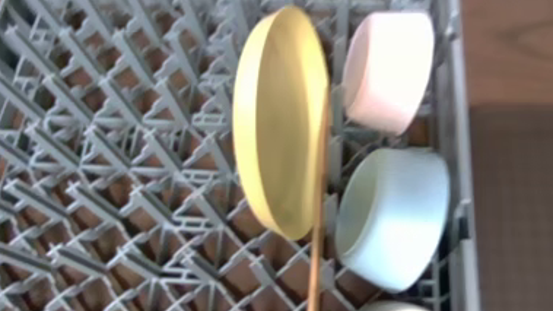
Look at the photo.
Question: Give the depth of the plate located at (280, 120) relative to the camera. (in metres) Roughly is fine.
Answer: 0.39 m

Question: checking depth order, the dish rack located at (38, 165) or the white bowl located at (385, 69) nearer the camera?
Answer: the white bowl

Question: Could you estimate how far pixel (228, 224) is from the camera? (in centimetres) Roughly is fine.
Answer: 47 cm

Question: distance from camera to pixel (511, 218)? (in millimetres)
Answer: 439 mm

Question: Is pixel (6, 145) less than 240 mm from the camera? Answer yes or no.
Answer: no

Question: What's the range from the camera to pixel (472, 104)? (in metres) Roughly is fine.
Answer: 0.50 m

